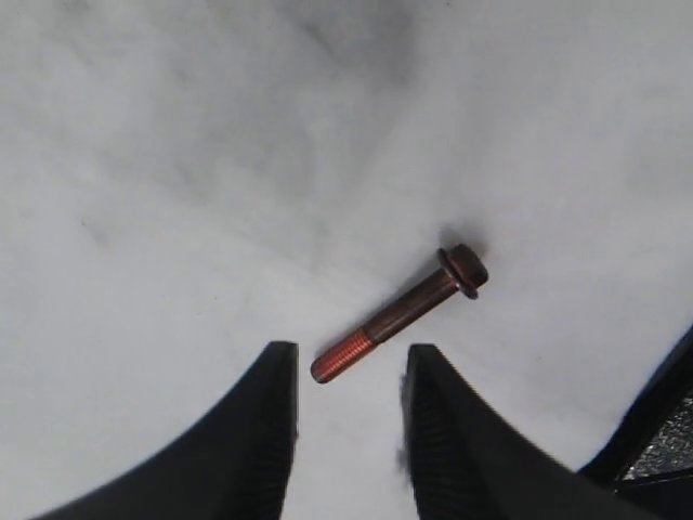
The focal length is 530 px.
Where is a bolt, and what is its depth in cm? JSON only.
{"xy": [403, 313], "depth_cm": 18.3}
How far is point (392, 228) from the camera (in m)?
0.181
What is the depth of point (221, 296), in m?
0.190
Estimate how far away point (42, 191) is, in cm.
17.8
